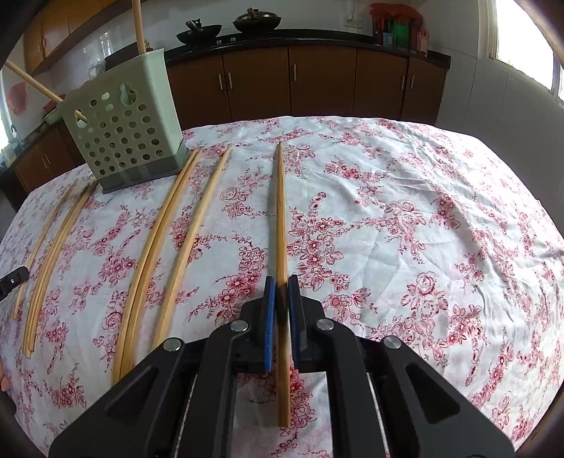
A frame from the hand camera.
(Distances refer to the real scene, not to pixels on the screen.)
**dist pixel column 377, row 351 to pixel column 148, row 248?**
17.0 cm

**Which sits further from the lens, the holder at column 123, row 130 or pixel column 387, row 262?**
the holder at column 123, row 130

**From the camera, how far is pixel column 154, row 219?**
17.9 cm

**Pixel column 148, row 248 is how far from the camera?**
15.2 cm

